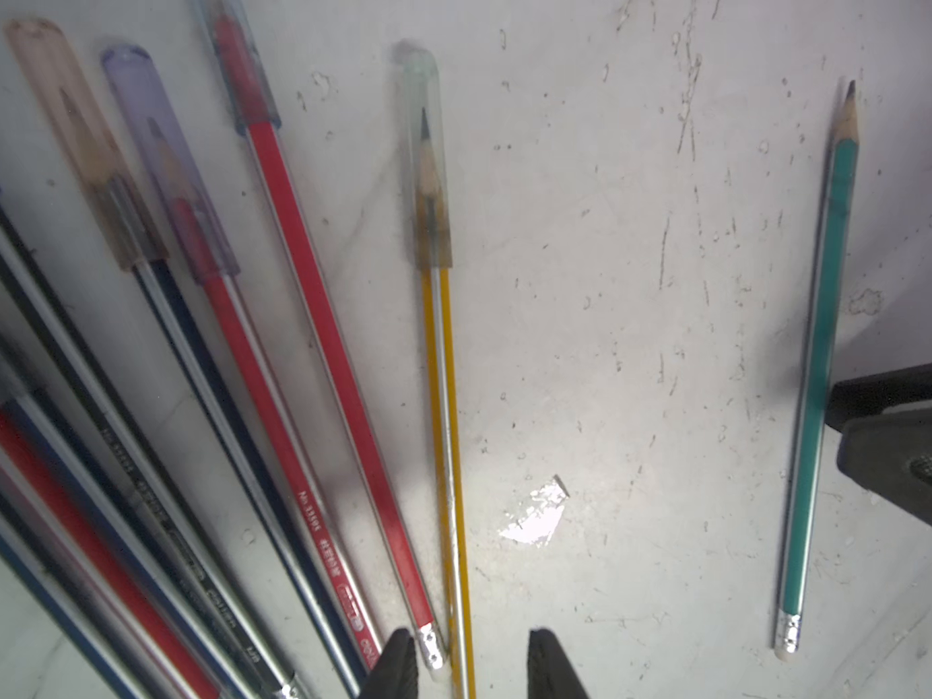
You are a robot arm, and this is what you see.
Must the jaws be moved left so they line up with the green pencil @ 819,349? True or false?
false
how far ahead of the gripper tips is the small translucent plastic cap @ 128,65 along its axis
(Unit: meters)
0.059
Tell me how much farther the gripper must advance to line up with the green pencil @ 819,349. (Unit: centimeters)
8.3
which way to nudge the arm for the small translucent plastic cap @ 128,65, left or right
left
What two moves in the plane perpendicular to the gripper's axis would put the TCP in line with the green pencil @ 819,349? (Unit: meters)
0.116 to the right / 0.032 up
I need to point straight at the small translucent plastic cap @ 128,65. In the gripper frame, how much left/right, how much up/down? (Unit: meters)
0.078 to the left / 0.104 up
